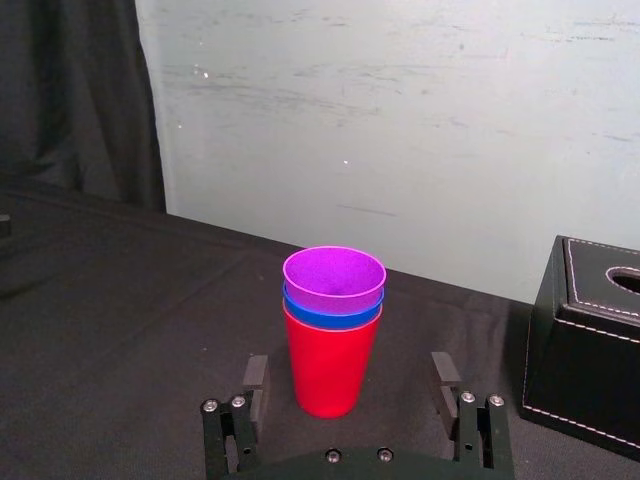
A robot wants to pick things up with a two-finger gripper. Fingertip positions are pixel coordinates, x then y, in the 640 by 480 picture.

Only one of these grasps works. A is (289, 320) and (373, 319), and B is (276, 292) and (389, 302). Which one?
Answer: B

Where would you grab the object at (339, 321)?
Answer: [[266, 300], [396, 310]]

